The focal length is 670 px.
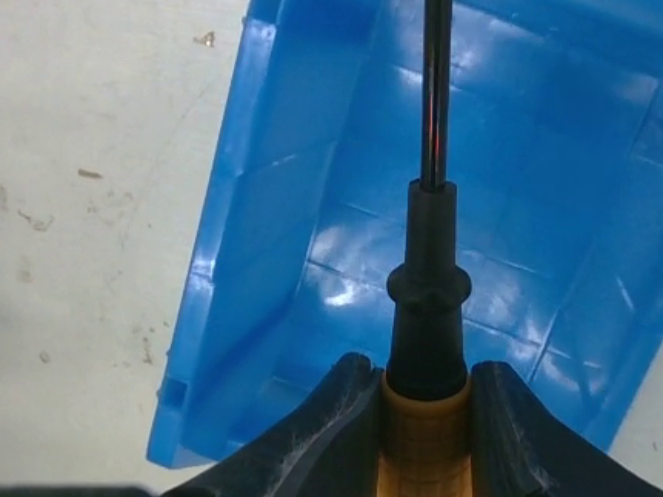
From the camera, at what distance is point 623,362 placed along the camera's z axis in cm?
19.9

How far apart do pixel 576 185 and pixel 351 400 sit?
0.714ft

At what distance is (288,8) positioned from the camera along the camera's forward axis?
0.201m

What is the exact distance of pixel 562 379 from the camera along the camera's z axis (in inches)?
12.36

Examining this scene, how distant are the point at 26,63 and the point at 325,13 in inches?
7.24

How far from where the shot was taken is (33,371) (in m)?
0.397

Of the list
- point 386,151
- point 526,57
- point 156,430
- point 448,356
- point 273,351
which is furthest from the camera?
point 273,351

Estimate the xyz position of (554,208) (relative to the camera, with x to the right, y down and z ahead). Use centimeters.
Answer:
(10.2, -1.9, 29.6)

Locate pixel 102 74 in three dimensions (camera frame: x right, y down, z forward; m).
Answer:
(-0.105, -0.081, 0.338)

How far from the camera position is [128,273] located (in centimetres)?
36.5

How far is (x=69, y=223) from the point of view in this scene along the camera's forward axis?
36.6cm

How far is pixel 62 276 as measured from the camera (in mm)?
375

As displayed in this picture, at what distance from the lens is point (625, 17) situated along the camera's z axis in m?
0.173

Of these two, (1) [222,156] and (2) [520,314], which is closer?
(1) [222,156]

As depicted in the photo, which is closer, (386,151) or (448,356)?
(448,356)

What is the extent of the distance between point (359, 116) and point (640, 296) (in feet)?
0.518

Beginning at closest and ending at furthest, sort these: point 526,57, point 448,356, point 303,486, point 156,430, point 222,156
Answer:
point 303,486 < point 448,356 < point 222,156 < point 156,430 < point 526,57

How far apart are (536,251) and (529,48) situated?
0.091 metres

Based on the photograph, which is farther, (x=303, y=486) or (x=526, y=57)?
(x=526, y=57)

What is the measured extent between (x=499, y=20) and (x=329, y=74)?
7.9cm

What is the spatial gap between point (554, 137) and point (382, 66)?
8.3 centimetres

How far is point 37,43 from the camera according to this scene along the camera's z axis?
1.125ft

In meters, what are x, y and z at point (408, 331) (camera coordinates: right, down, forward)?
(0.014, 0.015, 0.121)
